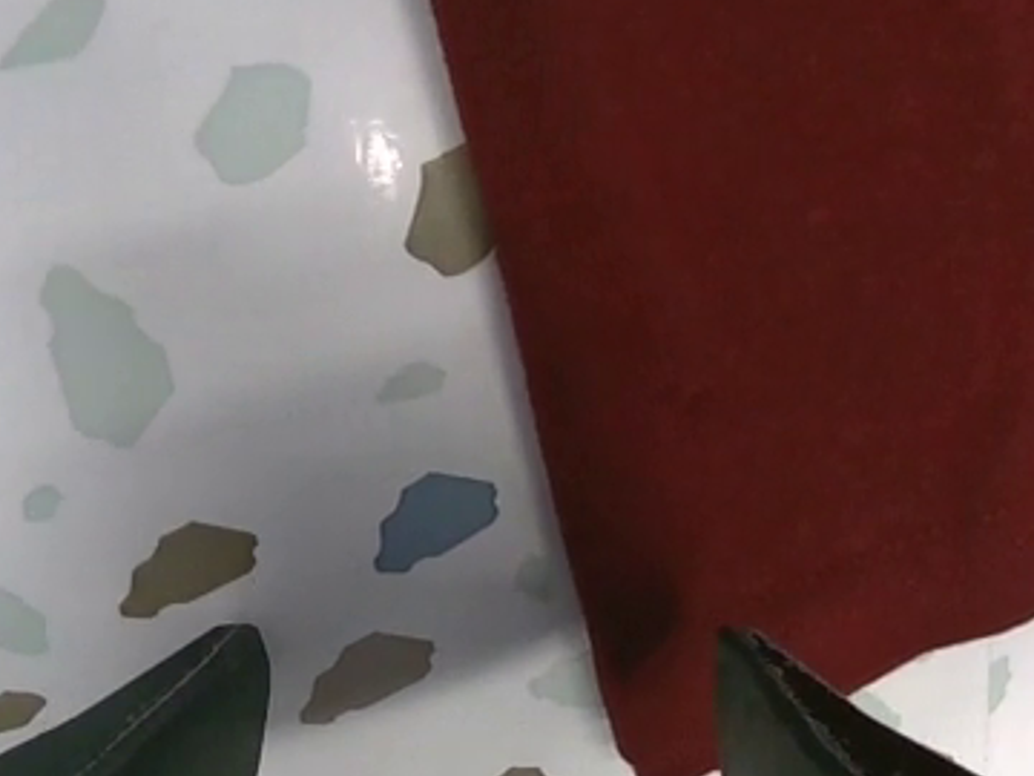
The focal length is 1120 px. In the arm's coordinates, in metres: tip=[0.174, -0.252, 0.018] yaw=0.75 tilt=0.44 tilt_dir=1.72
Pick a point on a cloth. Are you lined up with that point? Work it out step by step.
Cloth: at (946, 125)
Where the gripper would land: (467, 601)
Error right in the image ≈ 0.061 m
Error up in the image ≈ 0.063 m
Image right, in the arm's axes = (cos(yaw), sin(yaw)) = (cos(0.75), sin(0.75)) = (0.732, 0.682)
Image up, in the arm's axes = (-sin(yaw), cos(yaw)) = (-0.682, 0.732)
Move = error right · image right + error up · image up = 0.061 · (0.732, 0.682) + 0.063 · (-0.682, 0.732) = (0.002, 0.088) m
Target = tip + move = (0.174, -0.252) + (0.002, 0.088) = (0.176, -0.164) m
Distance to move = √(0.002² + 0.088²) = 0.088 m
Lined up (within 0.02 m)? 0.088 ≥ 0.02, so no
